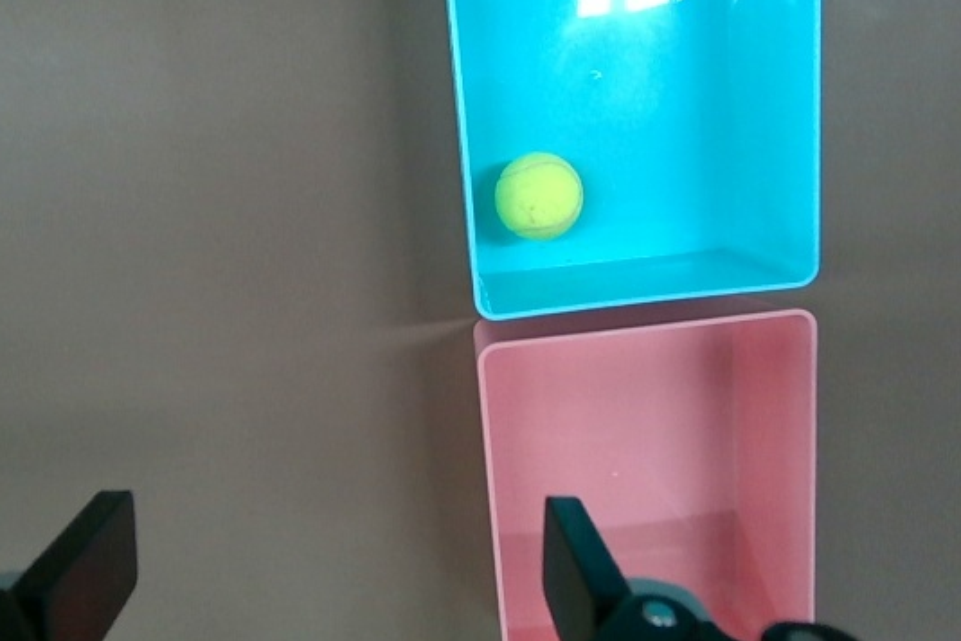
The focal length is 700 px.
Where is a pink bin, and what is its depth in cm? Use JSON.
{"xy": [621, 438], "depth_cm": 59.6}
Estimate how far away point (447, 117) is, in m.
0.548
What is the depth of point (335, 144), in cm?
54.9
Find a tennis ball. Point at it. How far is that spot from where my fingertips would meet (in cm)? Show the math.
Where the fingertips would meet: at (345, 512), depth ≈ 16.4 cm
Tennis ball: at (537, 195), depth ≈ 51.0 cm
Forward = object depth - fingertip depth = 51.0 - 16.4 = 34.6 cm
Right of the fingertips ≈ 11.7 cm
Down from the fingertips ≈ -10.6 cm
Distance = √(forward² + right² + down²) = √(34.6² + 11.7² + (-10.6)²) = 38.0 cm
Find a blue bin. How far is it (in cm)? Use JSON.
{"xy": [639, 278], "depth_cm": 50.9}
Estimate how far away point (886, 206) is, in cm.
56.1
